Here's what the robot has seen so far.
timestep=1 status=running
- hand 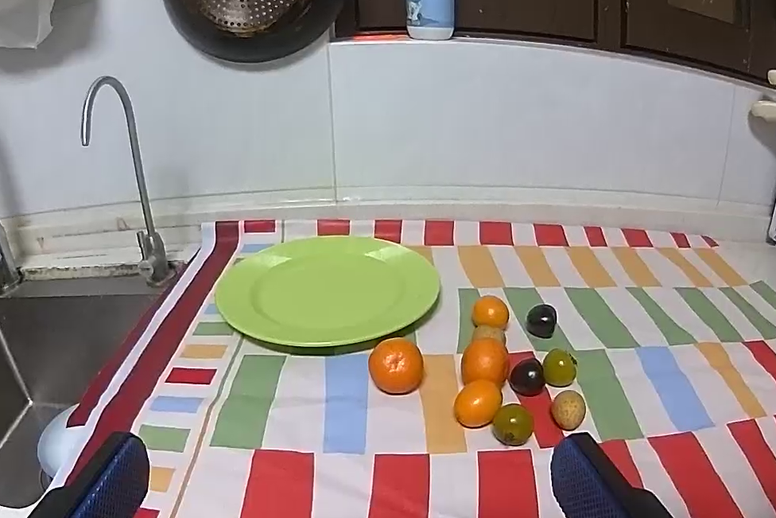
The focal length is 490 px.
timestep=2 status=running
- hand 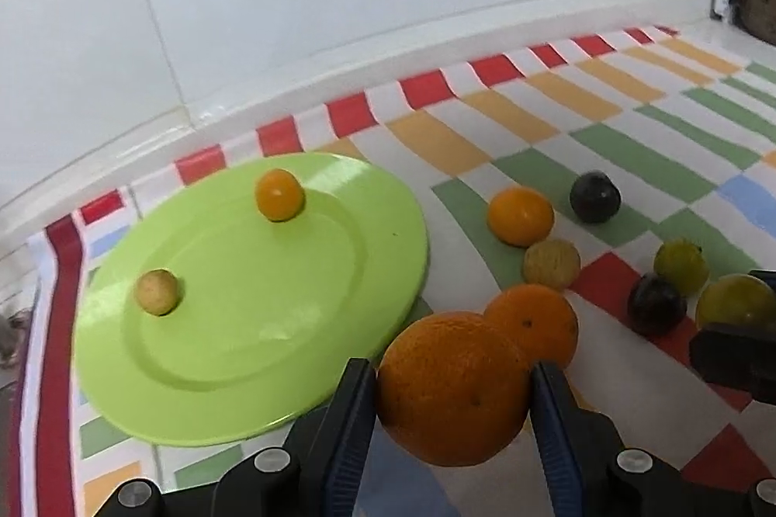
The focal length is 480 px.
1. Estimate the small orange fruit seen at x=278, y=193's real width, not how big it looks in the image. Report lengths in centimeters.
Around 3.0 cm, I'd say.
